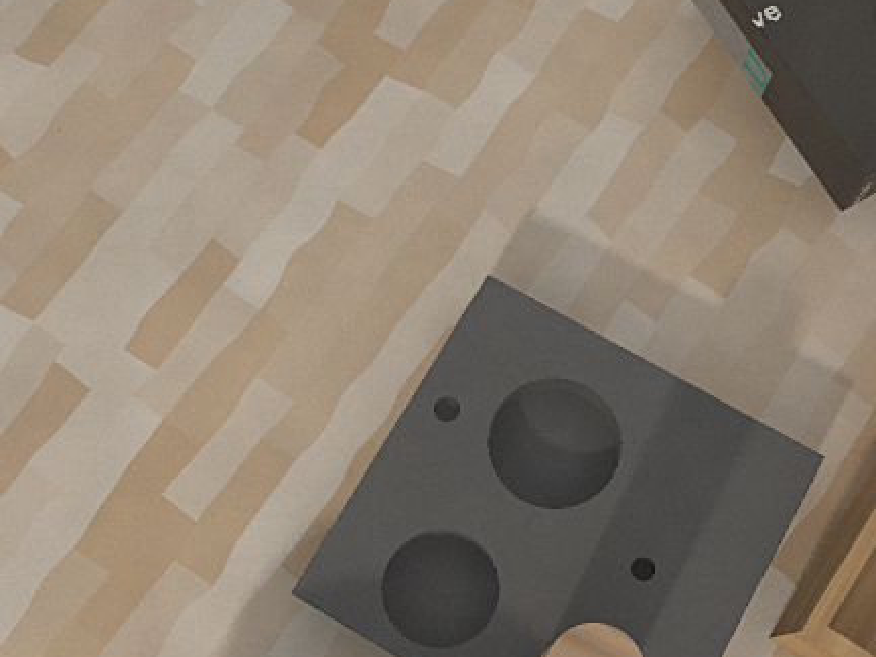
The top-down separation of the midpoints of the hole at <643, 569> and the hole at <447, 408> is 0.077 m.
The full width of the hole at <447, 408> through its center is 0.008 m.
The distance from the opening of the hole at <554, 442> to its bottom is 0.013 m.
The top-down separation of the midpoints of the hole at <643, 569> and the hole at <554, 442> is 0.046 m.
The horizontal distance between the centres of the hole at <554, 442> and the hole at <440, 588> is 0.056 m.
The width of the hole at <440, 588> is 0.035 m.
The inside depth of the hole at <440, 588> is 0.011 m.
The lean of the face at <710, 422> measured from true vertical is 90 deg.
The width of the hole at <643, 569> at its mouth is 0.007 m.
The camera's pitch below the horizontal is 71 deg.
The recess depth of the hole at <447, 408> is 0.004 m.
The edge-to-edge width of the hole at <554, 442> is 0.041 m.
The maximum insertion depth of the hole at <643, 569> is 0.006 m.
